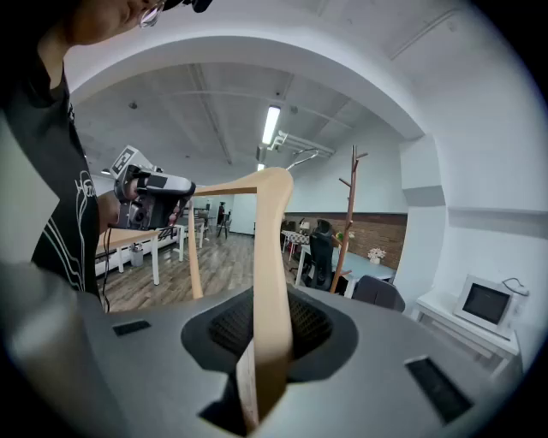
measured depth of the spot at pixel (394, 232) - 123.9 cm
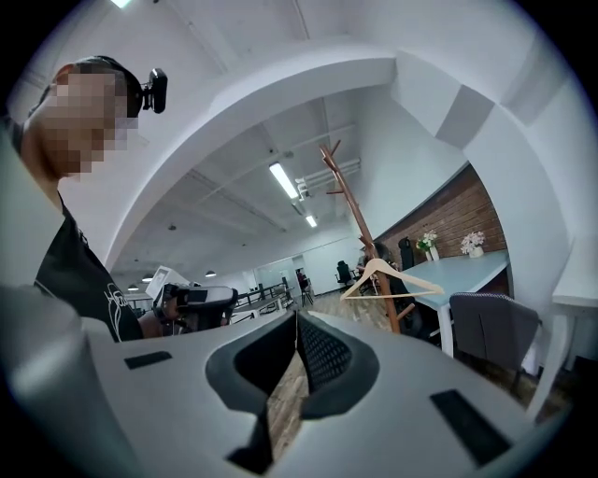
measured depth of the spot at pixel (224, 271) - 578.4 cm
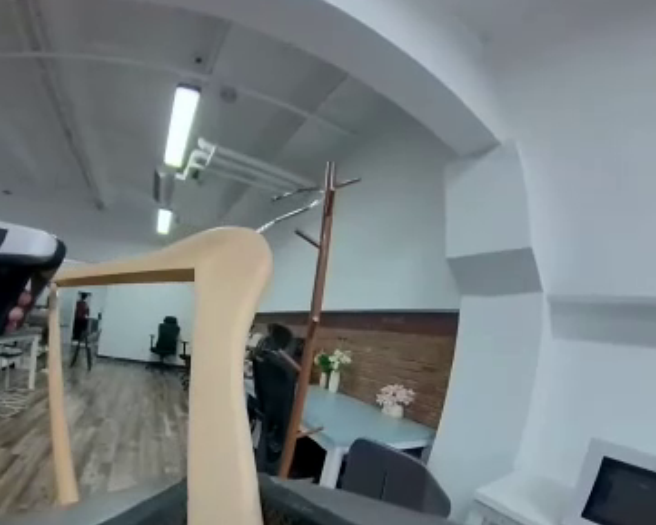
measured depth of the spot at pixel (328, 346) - 240.6 cm
